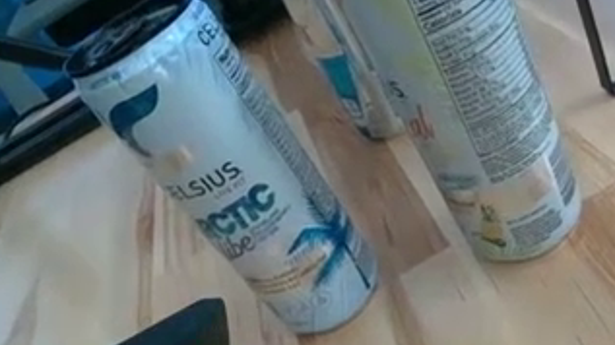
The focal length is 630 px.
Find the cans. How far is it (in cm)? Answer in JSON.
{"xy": [237, 165], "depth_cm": 24.0}
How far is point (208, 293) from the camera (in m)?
0.374
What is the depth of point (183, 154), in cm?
22.9
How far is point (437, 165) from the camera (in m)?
0.255
